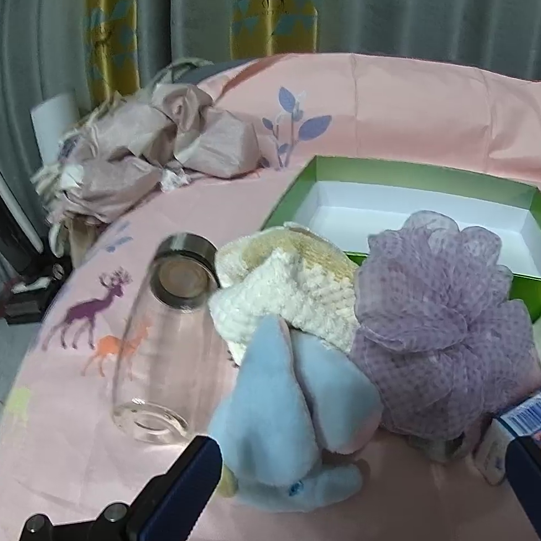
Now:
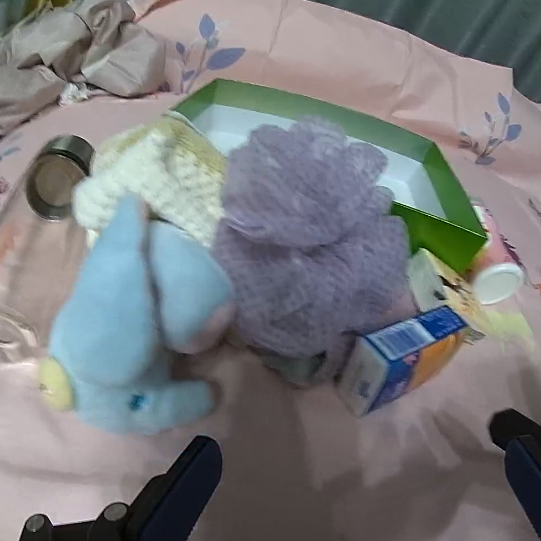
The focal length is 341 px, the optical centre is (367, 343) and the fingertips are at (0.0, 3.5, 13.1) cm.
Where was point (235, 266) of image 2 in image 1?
[376, 370]
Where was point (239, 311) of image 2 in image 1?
[385, 409]
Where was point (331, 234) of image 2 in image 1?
[461, 331]
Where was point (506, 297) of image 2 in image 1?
out of view
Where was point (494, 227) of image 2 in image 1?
out of view
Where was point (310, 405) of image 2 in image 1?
[450, 478]
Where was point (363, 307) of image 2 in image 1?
[496, 393]
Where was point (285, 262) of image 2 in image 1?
[422, 362]
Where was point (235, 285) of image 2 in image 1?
[379, 387]
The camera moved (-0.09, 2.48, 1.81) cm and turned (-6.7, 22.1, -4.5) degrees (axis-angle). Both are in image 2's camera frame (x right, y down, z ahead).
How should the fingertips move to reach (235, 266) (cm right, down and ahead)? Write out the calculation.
In image 1: (376, 370)
Lens distortion: too large to triangulate
Estimated depth ≈ 13.4 cm
Right of the camera ≈ -5.6 cm
Down from the camera ≈ -3.2 cm
Offset = (right, down, depth) - fingertips = (-5.6, -3.2, 13.4) - (0.0, 3.5, 13.1) = (-5.6, -6.7, 0.3) cm
Would the fingertips close on that exact spot? no
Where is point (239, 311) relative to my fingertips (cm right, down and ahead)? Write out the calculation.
In image 1: (385, 409)
Lens distortion: small
With the camera's turn undone = (385, 409) rotated by (6.7, -22.1, 4.5) degrees = (246, 366)
Disparity in y = 366 - 311 = 55 px
Pixels from centre = 366 - 343 = 23 px
Depth = (focal length · move down - pixels from centre · move ahead) / disparity = (341 · 2.48 - 23 · 1.81) / 55 = (845.68 - 41.63) / 55 = 804.05 / 55 = 14.6 cm
Right of the camera ≈ -5.8 cm
Down from the camera ≈ -1.4 cm
Offset = (right, down, depth) - fingertips = (-5.8, -1.4, 14.6) - (0.0, 3.5, 13.1) = (-5.8, -4.9, 1.5) cm
Would the fingertips close on that exact spot? no
